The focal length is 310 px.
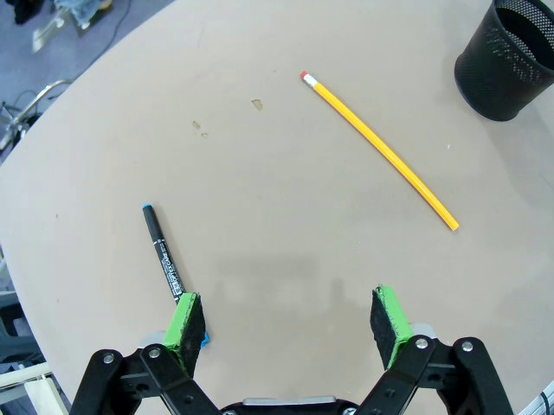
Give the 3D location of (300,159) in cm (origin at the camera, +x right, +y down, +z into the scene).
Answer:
(2.0, -4.3, 25.4)

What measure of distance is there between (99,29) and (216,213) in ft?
6.369

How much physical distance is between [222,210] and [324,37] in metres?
0.188

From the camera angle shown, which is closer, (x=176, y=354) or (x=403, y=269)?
(x=176, y=354)

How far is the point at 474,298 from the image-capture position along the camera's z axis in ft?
0.721

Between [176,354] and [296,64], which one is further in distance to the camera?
[296,64]

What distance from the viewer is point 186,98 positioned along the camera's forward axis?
0.907 ft

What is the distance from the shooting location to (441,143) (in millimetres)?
238

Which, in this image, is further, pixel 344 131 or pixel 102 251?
pixel 102 251

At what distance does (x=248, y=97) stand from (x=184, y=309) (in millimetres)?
204

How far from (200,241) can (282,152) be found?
0.334 feet

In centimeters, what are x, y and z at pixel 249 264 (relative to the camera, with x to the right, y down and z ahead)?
(-2.2, 4.2, 25.1)

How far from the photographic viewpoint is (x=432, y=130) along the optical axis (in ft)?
0.789

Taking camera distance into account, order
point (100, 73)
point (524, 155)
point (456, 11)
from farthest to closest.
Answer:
point (100, 73), point (456, 11), point (524, 155)

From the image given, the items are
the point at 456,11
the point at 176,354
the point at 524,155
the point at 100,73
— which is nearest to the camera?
the point at 176,354

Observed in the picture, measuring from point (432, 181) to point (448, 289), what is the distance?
0.296ft

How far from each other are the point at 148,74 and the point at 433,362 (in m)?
0.335

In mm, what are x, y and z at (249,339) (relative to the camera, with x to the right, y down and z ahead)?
(-22, 105, 244)

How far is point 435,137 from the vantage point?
0.239 meters

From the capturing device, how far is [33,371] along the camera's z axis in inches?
30.95

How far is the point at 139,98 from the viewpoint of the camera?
28.5 centimetres

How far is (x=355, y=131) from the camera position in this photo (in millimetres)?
250

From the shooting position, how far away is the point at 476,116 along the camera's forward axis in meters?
0.235
